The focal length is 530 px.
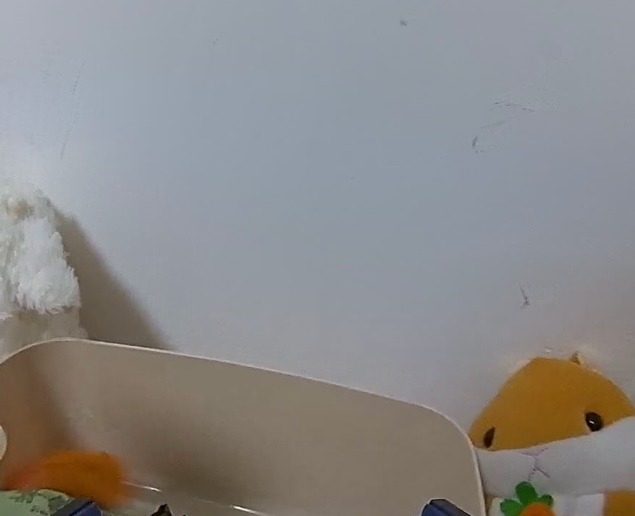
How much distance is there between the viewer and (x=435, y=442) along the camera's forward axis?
0.316 metres

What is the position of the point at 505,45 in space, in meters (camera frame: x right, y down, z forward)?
(0.109, -0.130, 0.291)

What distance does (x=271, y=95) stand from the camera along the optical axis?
1.126 ft

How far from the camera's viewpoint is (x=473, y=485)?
0.268 m

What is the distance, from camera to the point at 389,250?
1.159 feet

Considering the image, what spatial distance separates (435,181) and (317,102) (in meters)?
0.087

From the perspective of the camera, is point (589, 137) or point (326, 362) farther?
point (326, 362)

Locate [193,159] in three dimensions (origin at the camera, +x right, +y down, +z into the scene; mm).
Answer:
(-84, -71, 374)

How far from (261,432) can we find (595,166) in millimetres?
279

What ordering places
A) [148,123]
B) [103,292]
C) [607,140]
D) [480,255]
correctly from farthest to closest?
[103,292] → [148,123] → [480,255] → [607,140]

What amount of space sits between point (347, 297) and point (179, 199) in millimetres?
139

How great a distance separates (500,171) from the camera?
31.6 cm

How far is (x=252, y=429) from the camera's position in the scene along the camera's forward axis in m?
0.357

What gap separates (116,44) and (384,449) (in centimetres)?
34.0

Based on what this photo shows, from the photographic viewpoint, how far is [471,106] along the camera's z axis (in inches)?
12.16

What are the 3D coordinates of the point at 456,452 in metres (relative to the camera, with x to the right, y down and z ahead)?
(0.084, 0.111, 0.300)

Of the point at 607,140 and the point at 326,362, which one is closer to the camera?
the point at 607,140

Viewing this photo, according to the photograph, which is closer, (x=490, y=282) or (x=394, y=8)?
(x=394, y=8)

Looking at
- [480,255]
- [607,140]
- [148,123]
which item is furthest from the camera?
[148,123]

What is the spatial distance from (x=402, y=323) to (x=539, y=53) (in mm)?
200

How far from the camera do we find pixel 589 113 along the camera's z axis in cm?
28.7

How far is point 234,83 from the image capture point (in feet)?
1.140

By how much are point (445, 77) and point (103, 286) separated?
31.2cm
